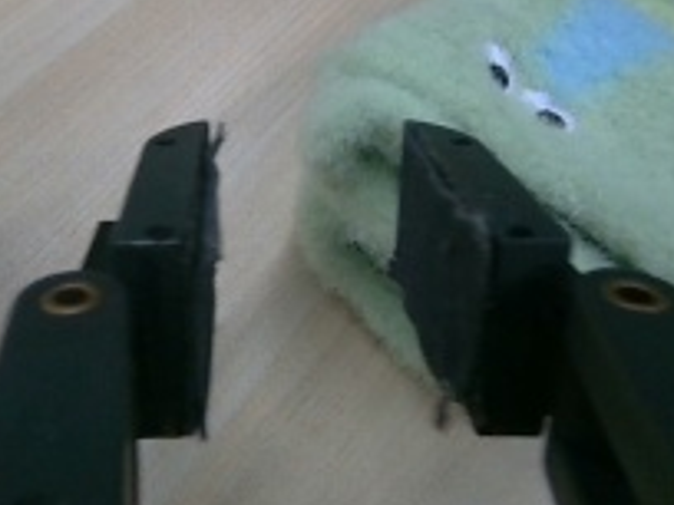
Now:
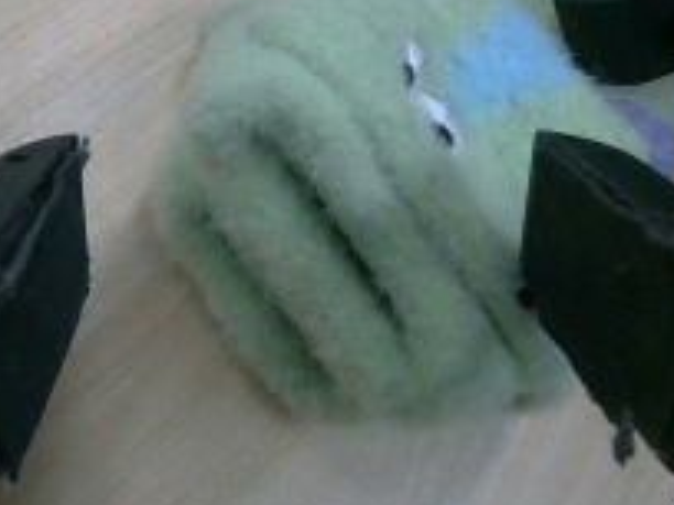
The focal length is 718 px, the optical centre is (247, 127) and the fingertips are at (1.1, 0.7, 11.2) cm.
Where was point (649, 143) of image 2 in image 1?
out of view
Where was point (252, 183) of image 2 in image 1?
[372, 194]
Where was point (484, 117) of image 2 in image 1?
[592, 96]
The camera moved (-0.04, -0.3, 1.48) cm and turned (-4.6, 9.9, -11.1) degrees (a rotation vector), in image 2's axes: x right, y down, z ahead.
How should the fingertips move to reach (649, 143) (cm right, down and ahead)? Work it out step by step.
In image 1: out of view, so can't triangulate
Depth ≈ 13.3 cm
Right of the camera = (x − centre x) × depth / focal length = (649 − 247) × 13.3 / 718 = 7.4 cm
Down from the camera = (y − centre y) × depth / focal length = (143 − 127) × 13.3 / 718 = 0.3 cm
From the fingertips = (right, down, depth) − fingertips = (7.4, 0.3, 13.3) − (1.1, 0.7, 11.2) = (6.3, -0.4, 2.1) cm
Would closing now pinch that exact spot? no
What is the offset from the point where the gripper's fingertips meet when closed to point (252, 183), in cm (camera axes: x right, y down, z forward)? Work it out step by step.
In image 1: (372, 194)
Lens distortion: too large to triangulate
Depth ≈ 11.3 cm
Right of the camera = (x − centre x) × depth / focal length = (252 − 247) × 11.3 / 718 = 0.1 cm
Down from the camera = (y − centre y) × depth / focal length = (183 − 127) × 11.3 / 718 = 0.9 cm
From the fingertips = (right, down, depth) − fingertips = (0.1, 0.9, 11.3) − (1.1, 0.7, 11.2) = (-1.0, 0.2, 0.1) cm
Would closing now pinch that exact spot? yes
